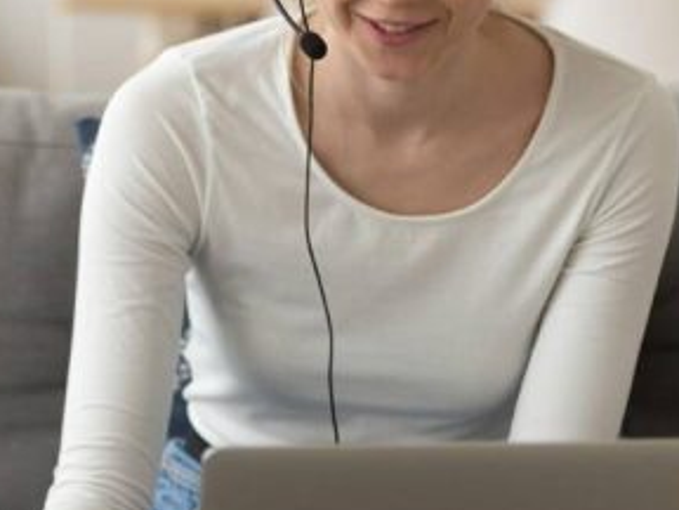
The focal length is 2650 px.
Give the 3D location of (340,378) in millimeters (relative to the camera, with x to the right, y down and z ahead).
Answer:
(1, 103, 2209)

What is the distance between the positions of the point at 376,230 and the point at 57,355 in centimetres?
46

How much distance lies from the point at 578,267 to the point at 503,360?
0.10 meters

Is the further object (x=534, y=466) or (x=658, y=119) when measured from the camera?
(x=658, y=119)

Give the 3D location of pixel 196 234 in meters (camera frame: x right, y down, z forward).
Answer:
(-0.12, -0.02, 2.18)

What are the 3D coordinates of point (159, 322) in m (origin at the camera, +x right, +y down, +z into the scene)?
(-0.14, 0.05, 2.07)

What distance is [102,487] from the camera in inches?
78.3

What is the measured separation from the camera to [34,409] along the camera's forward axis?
252 cm

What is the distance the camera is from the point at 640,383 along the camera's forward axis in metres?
2.52

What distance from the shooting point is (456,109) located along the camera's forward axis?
2238 mm

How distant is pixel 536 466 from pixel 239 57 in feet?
2.17

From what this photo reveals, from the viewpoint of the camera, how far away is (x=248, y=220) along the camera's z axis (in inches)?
85.7

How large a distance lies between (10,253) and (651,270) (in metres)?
0.65

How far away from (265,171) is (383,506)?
0.57 meters

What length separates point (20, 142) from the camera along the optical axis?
2.54 m

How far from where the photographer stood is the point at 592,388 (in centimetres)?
213

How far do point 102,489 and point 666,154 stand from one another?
57 cm

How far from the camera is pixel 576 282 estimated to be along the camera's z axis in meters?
2.18

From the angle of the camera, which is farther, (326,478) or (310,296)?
(310,296)

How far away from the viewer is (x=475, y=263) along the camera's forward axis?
2.19 metres

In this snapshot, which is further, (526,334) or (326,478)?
(526,334)
